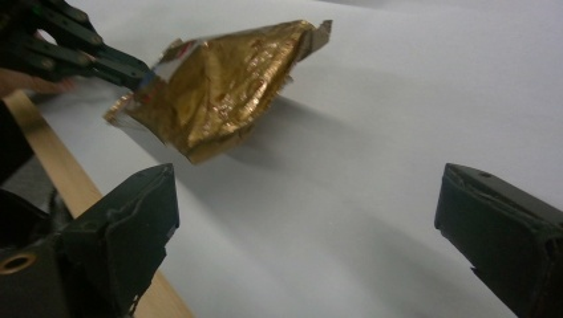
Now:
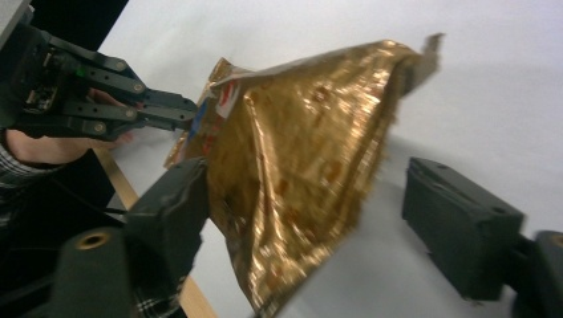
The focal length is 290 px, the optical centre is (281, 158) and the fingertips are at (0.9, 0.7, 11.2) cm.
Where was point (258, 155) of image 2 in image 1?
[207, 78]
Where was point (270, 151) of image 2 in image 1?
[216, 76]
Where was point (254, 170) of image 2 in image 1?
[202, 86]
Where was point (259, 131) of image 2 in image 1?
[210, 64]
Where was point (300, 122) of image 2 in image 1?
[240, 59]
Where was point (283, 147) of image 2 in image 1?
[225, 75]
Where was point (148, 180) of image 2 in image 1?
[82, 134]
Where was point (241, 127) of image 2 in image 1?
[195, 63]
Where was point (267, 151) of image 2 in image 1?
[214, 76]
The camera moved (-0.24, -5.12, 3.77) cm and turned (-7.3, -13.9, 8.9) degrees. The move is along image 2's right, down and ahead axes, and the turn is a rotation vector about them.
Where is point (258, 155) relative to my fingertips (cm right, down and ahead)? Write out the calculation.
Match in image 1: (207, 78)
Lens distortion: small
Without the rotation = (207, 78) rotated by (7.3, 13.9, -8.9) degrees = (263, 48)
Disparity in y = 48 - 155 = -107 px
Pixels from centre = 48 - 158 = -110 px
Depth = (focal length * move down - pixels from centre * move ahead) / disparity = (290 * (-5.12) - (-110) * 3.77) / (-107) = (-1484.8 - (-414.7)) / (-107) = -1070.1 / (-107) = 10.0 cm
Right of the camera = (x - centre x) * depth / focal length = (258 - 281) * 10.0 / 290 = -0.8 cm
Down from the camera = (y - centre y) * depth / focal length = (155 - 158) * 10.0 / 290 = -0.1 cm
Offset = (right, down, depth) - fingertips = (-0.8, -0.1, 10.0) - (0.9, 0.7, 11.2) = (-1.7, -0.8, -1.2) cm
Between the fingers? maybe
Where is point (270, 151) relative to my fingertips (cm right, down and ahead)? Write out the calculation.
Match in image 1: (216, 76)
Lens distortion: small
Without the rotation = (216, 76) rotated by (7.3, 13.9, -8.9) degrees = (271, 43)
Disparity in y = 43 - 151 = -108 px
Pixels from centre = 43 - 158 = -115 px
Depth = (focal length * move down - pixels from centre * move ahead) / disparity = (290 * (-5.12) - (-115) * 3.77) / (-108) = (-1484.8 - (-433.55)) / (-108) = -1051.25 / (-108) = 9.7 cm
Right of the camera = (x - centre x) * depth / focal length = (270 - 281) * 9.7 / 290 = -0.4 cm
Down from the camera = (y - centre y) * depth / focal length = (151 - 158) * 9.7 / 290 = -0.2 cm
Offset = (right, down, depth) - fingertips = (-0.4, -0.2, 9.7) - (0.9, 0.7, 11.2) = (-1.3, -0.9, -1.5) cm
Between the fingers? maybe
